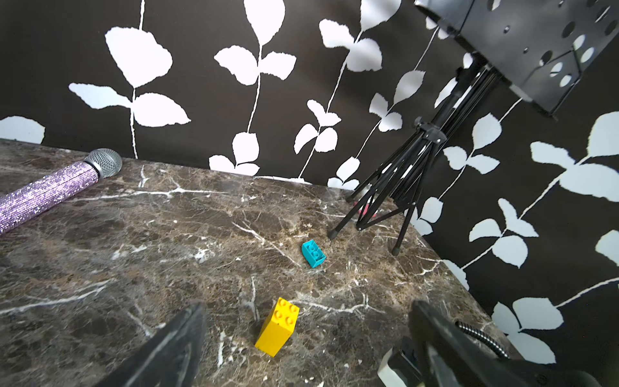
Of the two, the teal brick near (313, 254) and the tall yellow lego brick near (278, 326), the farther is the teal brick.
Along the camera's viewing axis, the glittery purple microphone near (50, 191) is 31.9 centimetres out.
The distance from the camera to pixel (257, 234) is 46.6 centimetres.
